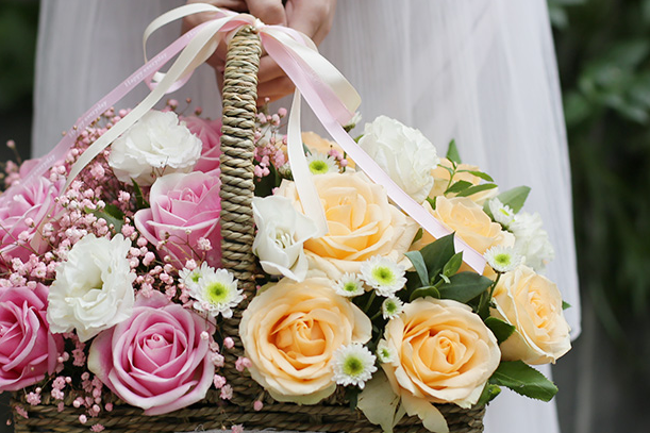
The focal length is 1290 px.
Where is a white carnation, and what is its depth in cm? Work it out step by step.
Pixel: (92, 287)
Edge pixels: (62, 333), (120, 236)
Apparent size = √((120 - 62)² + (333 - 236)²) = 113 px
Physical size ≈ 6.3 cm
Depth = focal length × physical size / apparent size = 1290 × 6.3 / 113 = 71.9 cm
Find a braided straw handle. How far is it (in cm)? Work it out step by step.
Pixel: (239, 167)
Edge pixels: (233, 359), (239, 30)
Apparent size = √((239 - 233)² + (359 - 30)²) = 329 px
Physical size ≈ 18.4 cm
Depth = focal length × physical size / apparent size = 1290 × 18.4 / 329 = 72.1 cm
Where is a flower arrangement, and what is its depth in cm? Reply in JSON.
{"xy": [167, 287], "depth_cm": 73.0}
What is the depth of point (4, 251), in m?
0.766
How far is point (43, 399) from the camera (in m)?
0.729
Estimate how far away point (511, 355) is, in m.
0.742
